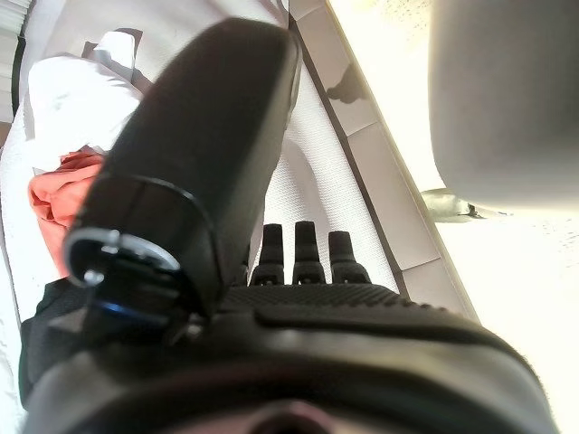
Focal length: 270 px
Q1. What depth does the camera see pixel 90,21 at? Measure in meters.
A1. 0.452 m.

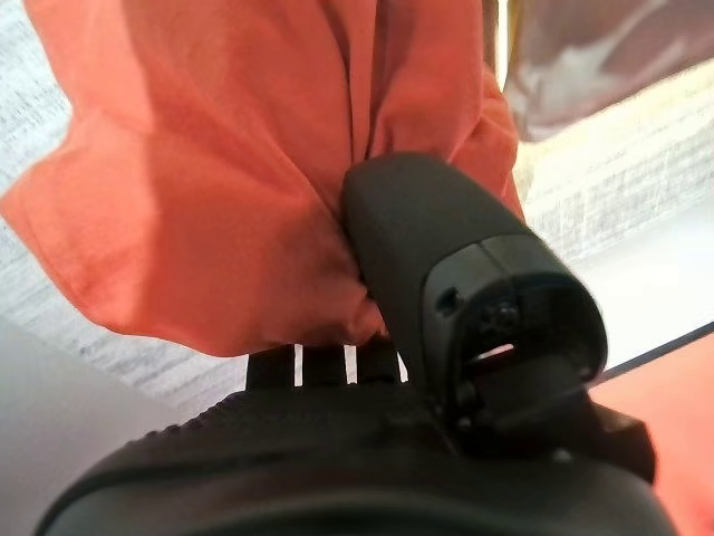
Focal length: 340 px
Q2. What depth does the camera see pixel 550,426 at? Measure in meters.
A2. 0.046 m.

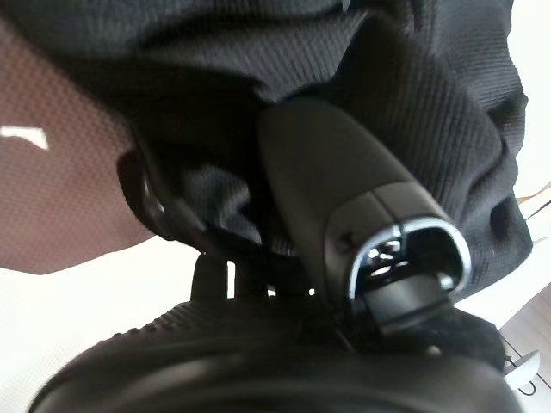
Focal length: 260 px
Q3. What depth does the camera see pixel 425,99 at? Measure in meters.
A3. 0.091 m.

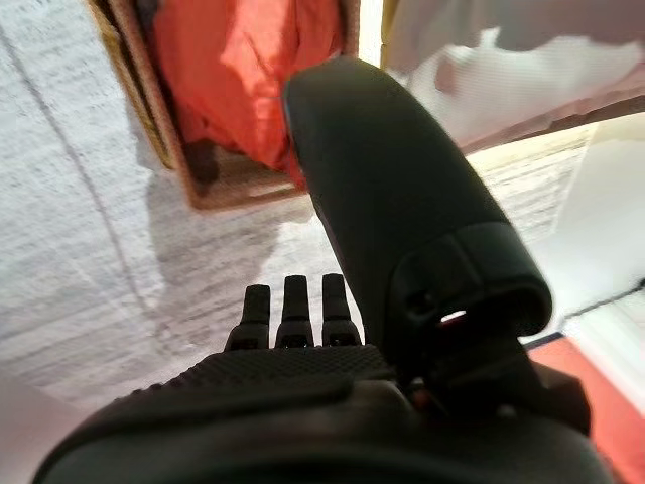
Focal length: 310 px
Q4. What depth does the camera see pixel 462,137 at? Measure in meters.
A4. 0.529 m.

